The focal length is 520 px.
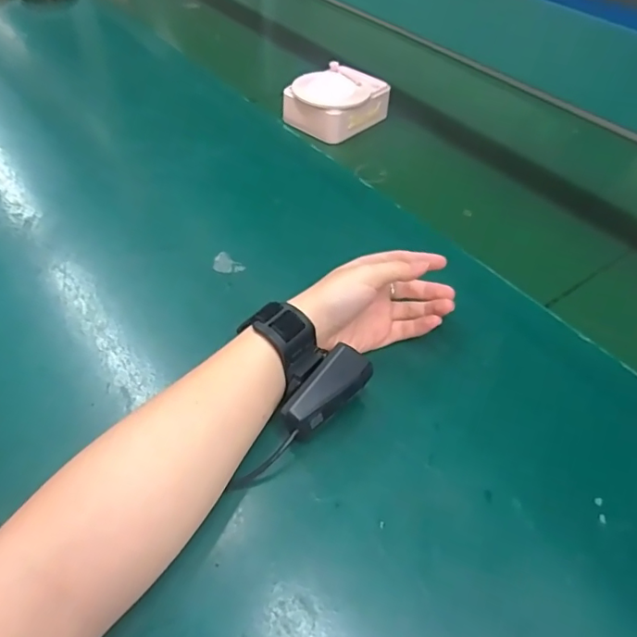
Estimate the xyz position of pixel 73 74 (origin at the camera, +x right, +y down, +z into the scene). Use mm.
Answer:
(-532, -530, 1127)

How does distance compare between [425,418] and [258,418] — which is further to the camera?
[425,418]

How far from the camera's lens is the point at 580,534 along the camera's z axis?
33.1 centimetres

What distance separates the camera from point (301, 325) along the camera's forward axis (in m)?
0.364

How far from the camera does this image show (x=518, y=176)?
2.195 feet

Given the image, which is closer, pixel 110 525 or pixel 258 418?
pixel 110 525

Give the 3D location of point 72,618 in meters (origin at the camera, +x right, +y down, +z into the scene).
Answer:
(-0.113, 0.138, 0.239)

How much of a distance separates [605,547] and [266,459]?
8.76 inches

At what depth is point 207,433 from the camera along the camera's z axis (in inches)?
12.03

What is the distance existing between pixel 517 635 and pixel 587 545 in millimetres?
77

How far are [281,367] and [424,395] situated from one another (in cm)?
11.6

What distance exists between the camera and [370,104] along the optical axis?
2.237 ft

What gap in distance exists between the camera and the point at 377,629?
292 millimetres

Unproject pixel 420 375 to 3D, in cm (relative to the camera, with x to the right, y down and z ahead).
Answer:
(8.1, 4.5, 41.0)

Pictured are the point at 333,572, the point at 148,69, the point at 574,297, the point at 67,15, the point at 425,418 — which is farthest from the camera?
the point at 148,69

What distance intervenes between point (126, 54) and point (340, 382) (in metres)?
1.096

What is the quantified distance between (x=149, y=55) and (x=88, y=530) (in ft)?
3.883

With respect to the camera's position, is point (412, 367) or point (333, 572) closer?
point (333, 572)

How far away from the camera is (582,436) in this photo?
381 mm

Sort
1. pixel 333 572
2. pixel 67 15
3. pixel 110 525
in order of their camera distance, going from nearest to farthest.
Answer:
1. pixel 110 525
2. pixel 333 572
3. pixel 67 15

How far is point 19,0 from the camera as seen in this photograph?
0.956 metres

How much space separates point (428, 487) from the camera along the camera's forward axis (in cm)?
34.6

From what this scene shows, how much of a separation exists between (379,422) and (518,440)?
102 millimetres
